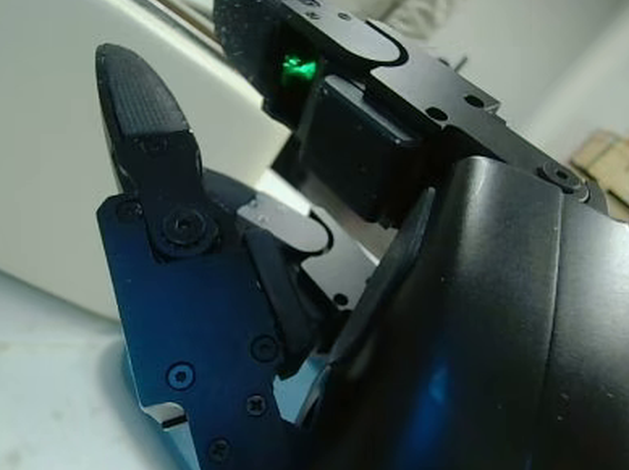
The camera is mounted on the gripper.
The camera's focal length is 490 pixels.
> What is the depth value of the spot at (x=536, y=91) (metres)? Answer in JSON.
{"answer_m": 3.237}
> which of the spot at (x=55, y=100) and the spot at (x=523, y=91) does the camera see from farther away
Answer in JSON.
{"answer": "spot at (x=523, y=91)"}
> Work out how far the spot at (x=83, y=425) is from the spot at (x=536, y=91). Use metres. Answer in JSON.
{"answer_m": 3.533}
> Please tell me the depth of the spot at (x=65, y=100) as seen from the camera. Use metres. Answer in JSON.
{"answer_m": 0.246}
